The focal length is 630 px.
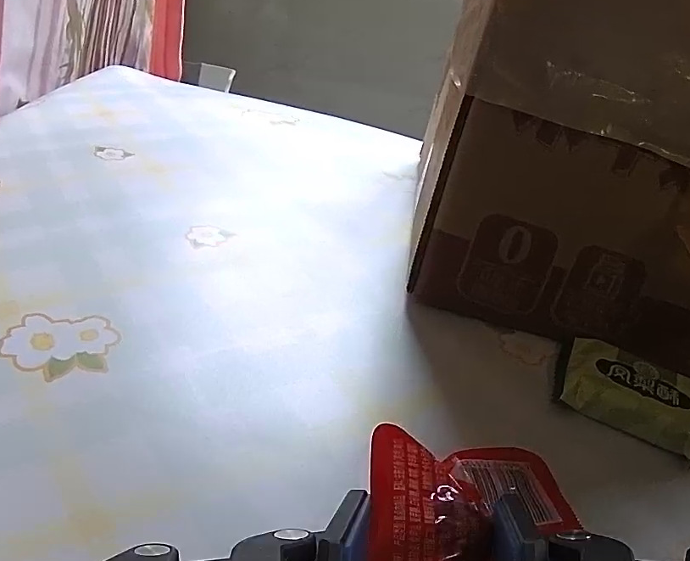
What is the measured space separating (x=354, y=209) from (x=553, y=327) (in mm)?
138

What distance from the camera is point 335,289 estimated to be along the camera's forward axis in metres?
0.285

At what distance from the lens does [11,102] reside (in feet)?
1.559

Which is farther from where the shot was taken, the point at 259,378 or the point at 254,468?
the point at 259,378

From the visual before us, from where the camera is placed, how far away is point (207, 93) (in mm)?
509

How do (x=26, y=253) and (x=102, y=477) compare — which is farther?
(x=26, y=253)

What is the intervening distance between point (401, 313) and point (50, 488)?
167 millimetres

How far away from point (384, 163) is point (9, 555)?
35.6cm

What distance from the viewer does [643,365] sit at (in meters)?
0.254

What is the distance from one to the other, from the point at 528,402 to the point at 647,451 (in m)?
0.054

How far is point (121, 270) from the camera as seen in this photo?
0.264 meters

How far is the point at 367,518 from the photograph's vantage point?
0.427 ft

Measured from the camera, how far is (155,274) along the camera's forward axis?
0.876 feet

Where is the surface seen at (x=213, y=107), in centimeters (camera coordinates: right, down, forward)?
(-10.5, -13.6, 47.9)

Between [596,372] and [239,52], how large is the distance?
1.394 m

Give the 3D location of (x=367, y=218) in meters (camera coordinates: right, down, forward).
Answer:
(0.012, -0.035, 0.356)

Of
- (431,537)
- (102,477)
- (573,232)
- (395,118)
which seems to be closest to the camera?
(431,537)

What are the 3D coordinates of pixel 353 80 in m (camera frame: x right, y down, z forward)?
(0.010, -0.486, 1.490)

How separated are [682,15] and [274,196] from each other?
232 mm

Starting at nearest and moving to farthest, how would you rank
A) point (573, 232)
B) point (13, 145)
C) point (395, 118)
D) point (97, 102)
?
1. point (573, 232)
2. point (13, 145)
3. point (97, 102)
4. point (395, 118)

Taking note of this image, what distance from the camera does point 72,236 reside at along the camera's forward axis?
0.280 m

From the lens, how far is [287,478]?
0.615 feet

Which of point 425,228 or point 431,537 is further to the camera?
point 425,228
